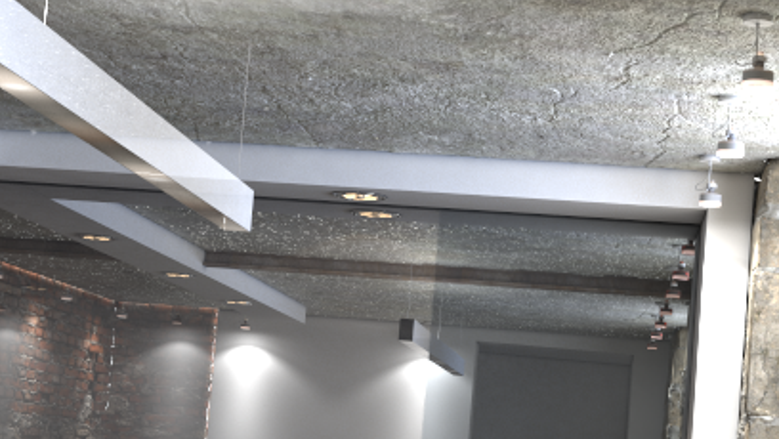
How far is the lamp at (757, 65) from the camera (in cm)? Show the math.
Edge pixels: (757, 9), (757, 92)
Physical size ≈ 19.4 cm
Size in pixels = 92 - 9 = 83 px
Focal length ≈ 1690 px
Distance from the camera = focal length × physical size / size in pixels = 1690 × 19.4 / 83 = 395.0 cm
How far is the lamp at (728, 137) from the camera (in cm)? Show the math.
Edge pixels: (729, 92), (730, 159)
Physical size ≈ 19.1 cm
Size in pixels = √((730 - 729)² + (159 - 92)²) = 67 px
Distance from the camera = focal length × physical size / size in pixels = 1690 × 19.1 / 67 = 481.8 cm
